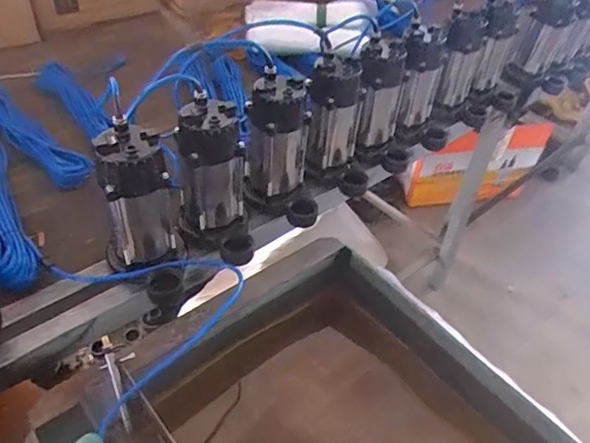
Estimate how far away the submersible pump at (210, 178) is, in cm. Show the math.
Edges: (205, 92), (222, 258)
True size ≈ 26.3 cm
Apparent size = √((222 - 205)² + (258 - 92)²) = 167 px
Focal length ≈ 510 px
Distance = focal length · true size / apparent size = 510 · 26.3 / 167 = 80.3 cm
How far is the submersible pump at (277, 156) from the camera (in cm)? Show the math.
Edges: (274, 69), (274, 216)
True size ≈ 25.8 cm
Apparent size = 216 - 69 = 147 px
Distance = focal length · true size / apparent size = 510 · 25.8 / 147 = 89.5 cm
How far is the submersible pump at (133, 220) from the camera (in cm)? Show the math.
Edges: (124, 117), (152, 326)
True size ≈ 31.2 cm
Apparent size = √((152 - 124)² + (326 - 117)²) = 211 px
Distance = focal length · true size / apparent size = 510 · 31.2 / 211 = 75.4 cm
